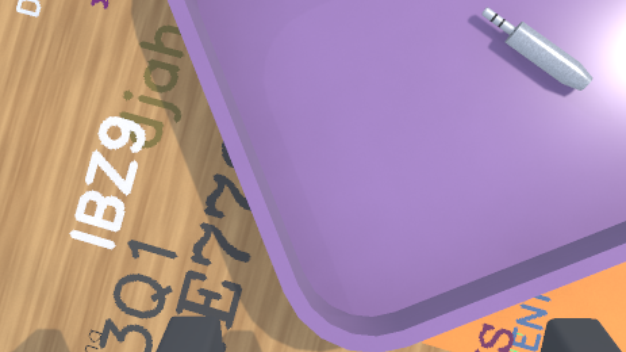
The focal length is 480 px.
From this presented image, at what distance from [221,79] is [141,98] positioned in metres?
0.04

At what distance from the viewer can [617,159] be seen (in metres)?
0.18

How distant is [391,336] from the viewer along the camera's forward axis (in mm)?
166

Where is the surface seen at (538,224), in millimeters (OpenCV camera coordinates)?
(88, 18, 185)

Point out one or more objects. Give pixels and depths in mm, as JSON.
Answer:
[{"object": "plug", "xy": [542, 52], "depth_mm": 175}, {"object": "tray", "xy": [448, 122], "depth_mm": 187}]

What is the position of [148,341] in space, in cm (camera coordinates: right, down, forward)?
(-6.8, 6.8, 19.8)

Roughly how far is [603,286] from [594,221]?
0.03 m

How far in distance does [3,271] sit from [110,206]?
0.174 feet

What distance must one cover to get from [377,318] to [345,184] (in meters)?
0.05

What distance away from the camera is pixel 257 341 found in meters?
0.20

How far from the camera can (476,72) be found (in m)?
0.19

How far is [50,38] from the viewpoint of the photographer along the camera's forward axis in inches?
7.87

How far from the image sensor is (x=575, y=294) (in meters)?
0.19

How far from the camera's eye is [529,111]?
0.606 ft

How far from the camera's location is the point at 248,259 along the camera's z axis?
0.20m
